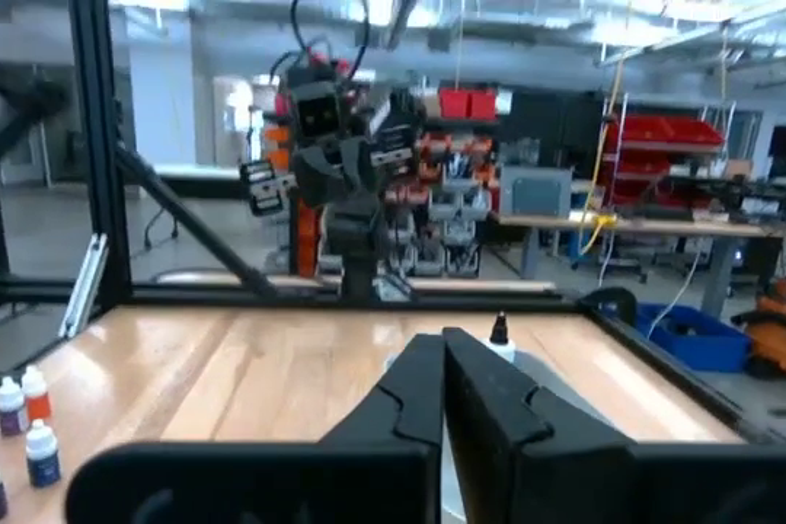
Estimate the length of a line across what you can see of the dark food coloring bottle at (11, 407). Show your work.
Actual span ≈ 5.0 cm
Endpoints: (8, 377), (15, 435)
Apparent span = √((15 − 8)² + (435 − 377)²) = 58 px
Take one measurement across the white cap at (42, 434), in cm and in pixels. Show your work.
Actual span ≈ 2.6 cm
Endpoints: (42, 421), (42, 457)
Apparent span = 457 − 421 = 36 px
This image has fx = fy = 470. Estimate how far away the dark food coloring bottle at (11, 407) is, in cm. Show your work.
Distance = focal length × actual span / apparent span = 470 × 5.0 / 58 = 40.5 cm
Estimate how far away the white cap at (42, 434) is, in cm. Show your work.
Distance = focal length × actual span / apparent span = 470 × 2.6 / 36 = 33.9 cm
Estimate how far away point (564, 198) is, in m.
2.30
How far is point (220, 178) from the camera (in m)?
4.58
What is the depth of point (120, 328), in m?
0.62
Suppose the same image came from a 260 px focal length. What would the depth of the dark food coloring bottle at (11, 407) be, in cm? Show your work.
Distance = focal length × actual span / apparent span = 260 × 5.0 / 58 = 22.4 cm
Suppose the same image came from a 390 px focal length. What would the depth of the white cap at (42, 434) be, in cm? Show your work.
Distance = focal length × actual span / apparent span = 390 × 2.6 / 36 = 28.2 cm
